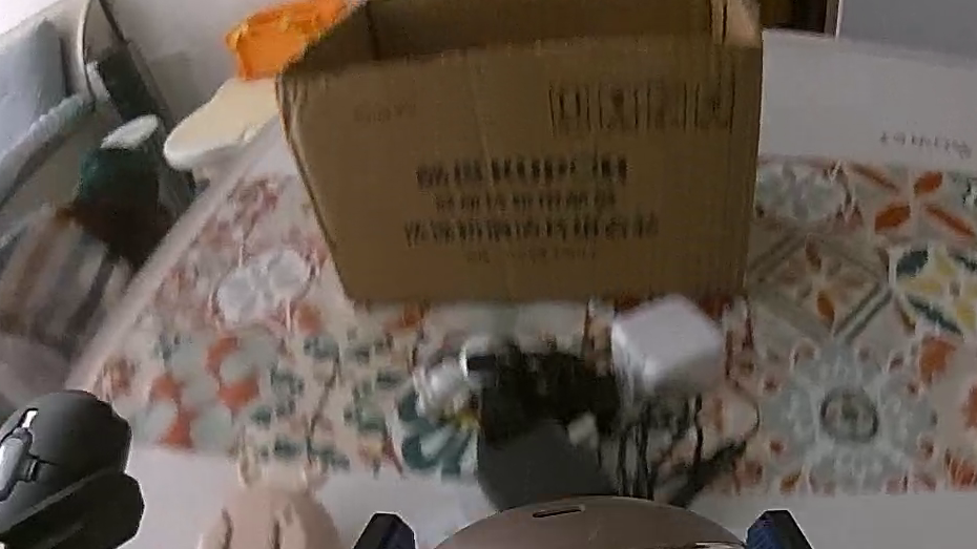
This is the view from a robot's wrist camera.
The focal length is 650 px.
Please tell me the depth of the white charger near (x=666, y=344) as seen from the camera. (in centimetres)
around 29.9 cm
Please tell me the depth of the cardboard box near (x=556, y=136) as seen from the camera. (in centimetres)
around 27.3 cm
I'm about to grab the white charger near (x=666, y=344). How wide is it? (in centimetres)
around 5.3 cm
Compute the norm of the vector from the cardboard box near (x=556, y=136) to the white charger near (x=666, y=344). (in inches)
around 4.2 in
